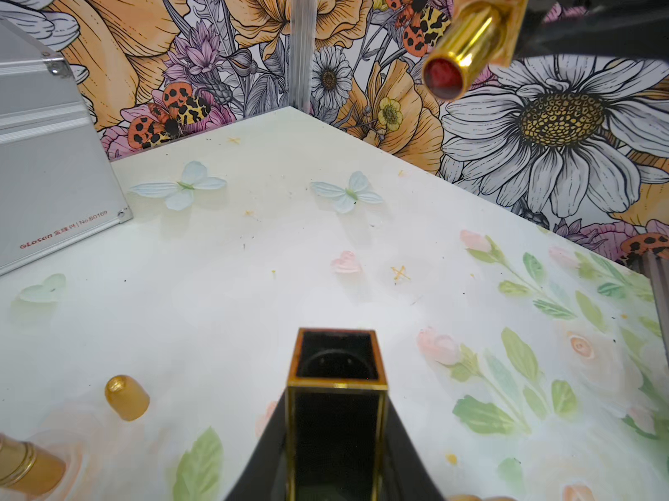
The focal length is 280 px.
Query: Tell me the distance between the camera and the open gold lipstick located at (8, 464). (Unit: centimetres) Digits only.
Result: 15
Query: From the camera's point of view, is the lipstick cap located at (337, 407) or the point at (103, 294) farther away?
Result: point at (103, 294)
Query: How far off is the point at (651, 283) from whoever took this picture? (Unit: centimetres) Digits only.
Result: 40
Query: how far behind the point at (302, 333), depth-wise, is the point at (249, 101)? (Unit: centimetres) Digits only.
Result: 53
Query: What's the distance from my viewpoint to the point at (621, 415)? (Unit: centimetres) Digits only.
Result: 27
